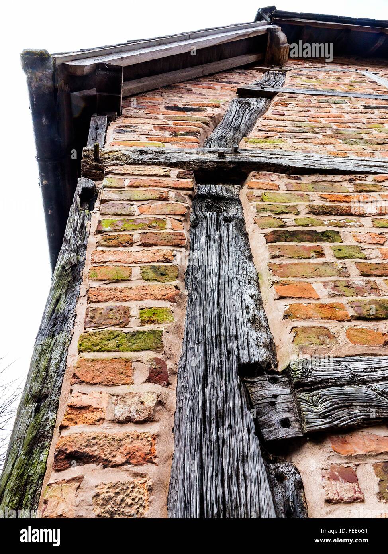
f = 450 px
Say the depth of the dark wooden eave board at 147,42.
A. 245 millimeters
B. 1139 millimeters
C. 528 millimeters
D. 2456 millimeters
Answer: D
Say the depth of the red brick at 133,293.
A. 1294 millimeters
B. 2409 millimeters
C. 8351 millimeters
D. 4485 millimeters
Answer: A
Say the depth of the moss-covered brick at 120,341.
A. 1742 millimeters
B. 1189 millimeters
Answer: B
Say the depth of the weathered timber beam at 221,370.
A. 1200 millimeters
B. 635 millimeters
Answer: A
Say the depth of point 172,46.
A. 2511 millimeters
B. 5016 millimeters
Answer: A
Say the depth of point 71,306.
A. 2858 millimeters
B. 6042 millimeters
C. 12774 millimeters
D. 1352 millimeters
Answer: D
